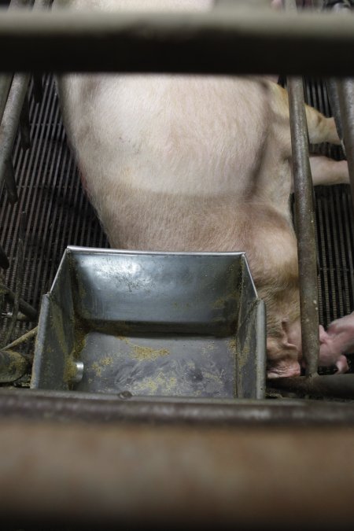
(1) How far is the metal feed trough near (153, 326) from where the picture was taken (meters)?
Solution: approximately 1.20 m
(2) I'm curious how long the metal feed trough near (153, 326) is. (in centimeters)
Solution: approximately 37 cm
